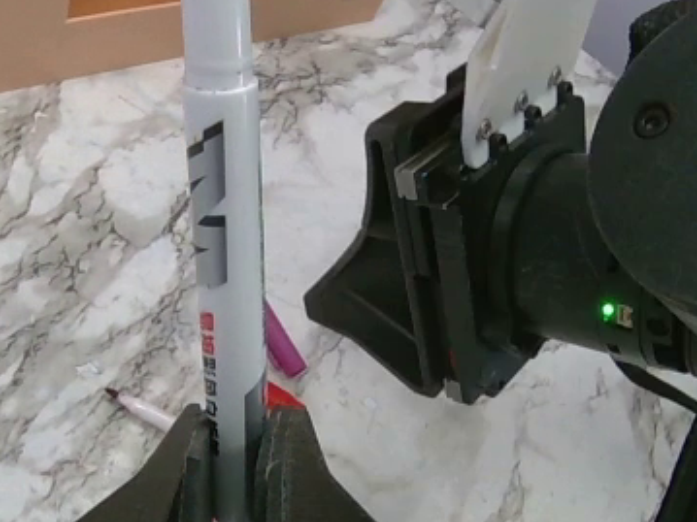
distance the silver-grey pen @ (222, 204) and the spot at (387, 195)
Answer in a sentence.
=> Between the silver-grey pen @ (222, 204) and the spot at (387, 195), the distance is 14.3 centimetres.
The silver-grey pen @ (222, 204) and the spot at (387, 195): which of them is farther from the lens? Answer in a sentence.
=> Given the silver-grey pen @ (222, 204) and the spot at (387, 195), the farther one from the lens is the spot at (387, 195).
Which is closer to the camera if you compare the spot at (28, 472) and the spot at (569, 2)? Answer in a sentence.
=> Of the spot at (28, 472) and the spot at (569, 2), the camera is closer to the spot at (569, 2).
